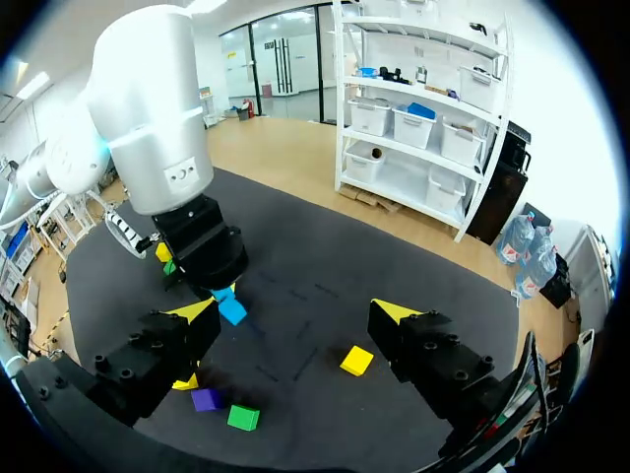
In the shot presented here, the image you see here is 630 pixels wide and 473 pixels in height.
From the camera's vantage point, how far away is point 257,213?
475 millimetres

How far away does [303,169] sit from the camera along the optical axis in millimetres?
1943

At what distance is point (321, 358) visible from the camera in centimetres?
24.8

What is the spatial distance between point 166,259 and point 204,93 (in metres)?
3.70

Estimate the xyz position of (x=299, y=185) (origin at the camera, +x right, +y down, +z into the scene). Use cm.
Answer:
(-2.2, -37.7, 175.5)

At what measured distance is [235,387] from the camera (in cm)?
21.5

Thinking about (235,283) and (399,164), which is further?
(399,164)

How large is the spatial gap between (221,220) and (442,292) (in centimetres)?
36.5

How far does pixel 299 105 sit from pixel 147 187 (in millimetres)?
3479

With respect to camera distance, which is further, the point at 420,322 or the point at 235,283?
the point at 235,283

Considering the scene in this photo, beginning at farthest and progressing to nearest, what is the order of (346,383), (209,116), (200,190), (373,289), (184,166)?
(209,116)
(373,289)
(346,383)
(200,190)
(184,166)

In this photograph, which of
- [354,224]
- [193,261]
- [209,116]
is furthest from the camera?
[209,116]

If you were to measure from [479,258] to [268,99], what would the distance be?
3.77 meters

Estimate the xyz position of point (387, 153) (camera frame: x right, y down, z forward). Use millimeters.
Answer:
(738, -666, 1619)

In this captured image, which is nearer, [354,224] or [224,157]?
[354,224]

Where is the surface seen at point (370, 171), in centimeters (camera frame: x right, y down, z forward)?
(49.6, -42.1, 141.9)

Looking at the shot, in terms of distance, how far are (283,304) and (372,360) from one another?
0.528 ft

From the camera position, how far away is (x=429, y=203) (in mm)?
1241

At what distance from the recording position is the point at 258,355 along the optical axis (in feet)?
0.83

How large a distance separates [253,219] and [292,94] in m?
3.28

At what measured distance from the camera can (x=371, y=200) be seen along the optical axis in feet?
4.99

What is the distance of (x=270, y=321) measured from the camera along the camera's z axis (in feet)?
0.96

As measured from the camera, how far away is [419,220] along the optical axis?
1.37 meters
